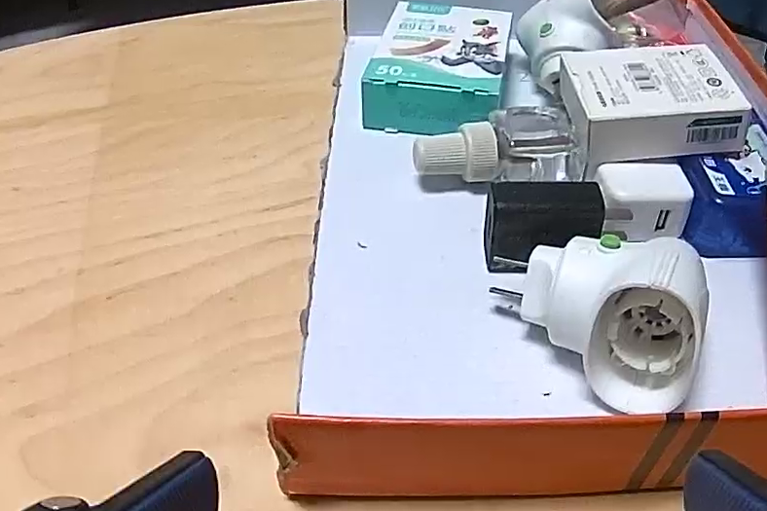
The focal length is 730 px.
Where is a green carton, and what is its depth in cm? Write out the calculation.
Location: (438, 65)
Edges: (371, 61), (500, 78)
Span in pixels = √((500 − 371)² + (78 − 61)²) = 130 px
True span ≈ 6.7 cm
Distance from the camera = focal length × true span ÷ span in pixels = 730 × 6.7 ÷ 130 = 37.6 cm
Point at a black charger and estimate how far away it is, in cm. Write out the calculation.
Location: (543, 221)
Edges: (484, 227), (602, 227)
Span in pixels = 602 − 484 = 118 px
True span ≈ 4.7 cm
Distance from the camera = focal length × true span ÷ span in pixels = 730 × 4.7 ÷ 118 = 29.1 cm
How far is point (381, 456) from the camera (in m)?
0.205
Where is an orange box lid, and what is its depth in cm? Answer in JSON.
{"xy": [603, 456], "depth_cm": 21.2}
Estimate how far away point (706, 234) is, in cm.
31.2
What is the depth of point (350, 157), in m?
0.353
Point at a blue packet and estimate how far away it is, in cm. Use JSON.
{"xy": [725, 202], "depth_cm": 30.0}
